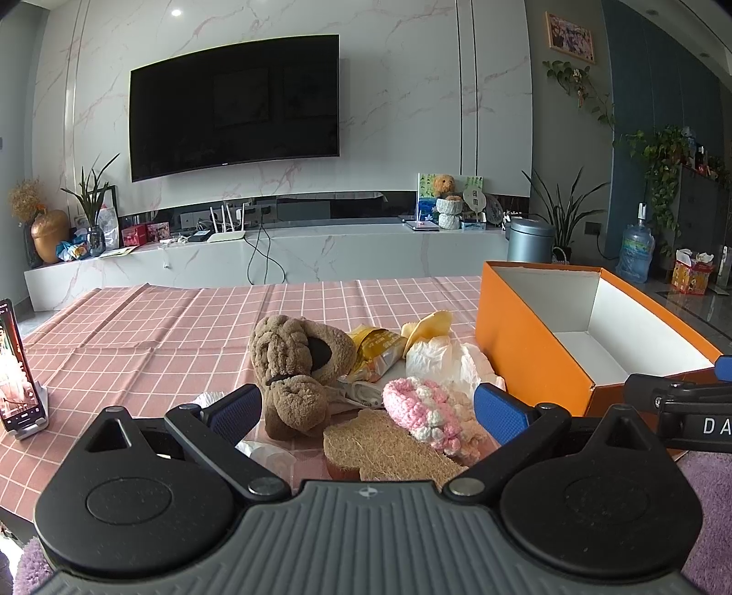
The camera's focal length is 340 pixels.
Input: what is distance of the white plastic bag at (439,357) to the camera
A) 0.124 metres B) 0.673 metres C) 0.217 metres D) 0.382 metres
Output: D)
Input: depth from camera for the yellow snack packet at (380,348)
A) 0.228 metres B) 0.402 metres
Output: B)
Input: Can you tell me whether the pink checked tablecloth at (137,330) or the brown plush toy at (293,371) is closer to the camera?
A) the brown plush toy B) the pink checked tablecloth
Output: A)
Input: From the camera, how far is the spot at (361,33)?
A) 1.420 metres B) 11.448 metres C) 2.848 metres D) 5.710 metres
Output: A)
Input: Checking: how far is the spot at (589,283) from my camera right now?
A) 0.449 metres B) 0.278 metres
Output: A)
